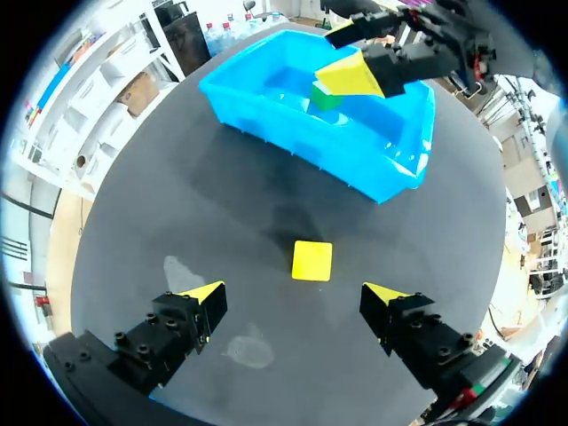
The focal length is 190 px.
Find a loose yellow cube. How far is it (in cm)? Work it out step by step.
Location: (312, 261)
Opposite edges: (292, 259), (331, 262)
Size in the image = √((331 − 292)² + (262 − 259)²) = 39 px
Actual size ≈ 3.1 cm
Depth = focal length × actual size / size in the image = 190 × 3.1 / 39 = 15.1 cm
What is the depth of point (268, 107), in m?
0.135
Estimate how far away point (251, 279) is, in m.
0.171
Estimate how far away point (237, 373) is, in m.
0.146
